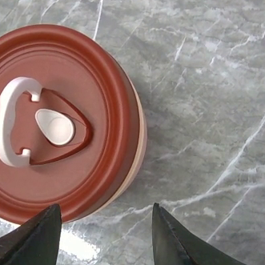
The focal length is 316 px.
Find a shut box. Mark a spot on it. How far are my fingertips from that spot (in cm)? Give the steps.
Where the fingertips would meet: pixel (104, 212), depth ≈ 14.9 cm
Shut box: pixel (118, 155), depth ≈ 16.2 cm
Forward = object depth - fingertip depth = 16.2 - 14.9 = 1.3 cm
Right of the fingertips ≈ 0.6 cm
Down from the fingertips ≈ -2.8 cm
Total distance = sqrt(forward^2 + right^2 + down^2) = sqrt(1.3^2 + 0.6^2 + (-2.8)^2) = 3.1 cm
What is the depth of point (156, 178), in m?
0.23
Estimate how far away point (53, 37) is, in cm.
17.3
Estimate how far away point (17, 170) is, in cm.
18.5
